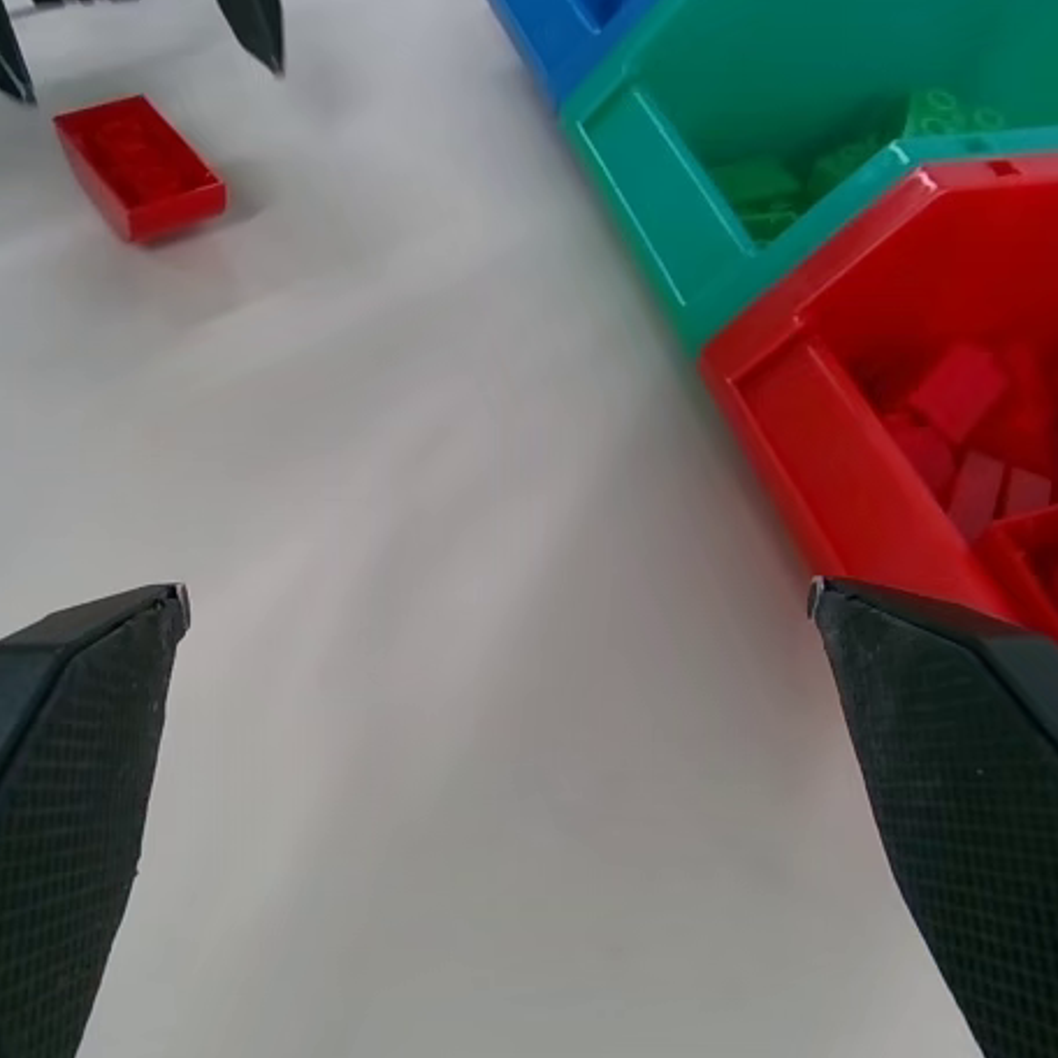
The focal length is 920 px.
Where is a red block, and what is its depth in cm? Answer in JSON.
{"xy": [135, 165], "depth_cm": 28.2}
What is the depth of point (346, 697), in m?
0.20
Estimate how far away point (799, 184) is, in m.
0.30
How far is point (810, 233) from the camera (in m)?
0.21
